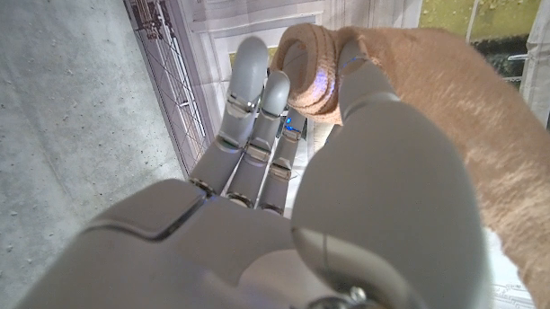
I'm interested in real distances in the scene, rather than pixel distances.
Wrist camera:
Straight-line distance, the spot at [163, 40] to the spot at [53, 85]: 21 centimetres.
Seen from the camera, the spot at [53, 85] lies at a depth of 40 centimetres.
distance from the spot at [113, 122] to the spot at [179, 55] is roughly 24 centimetres
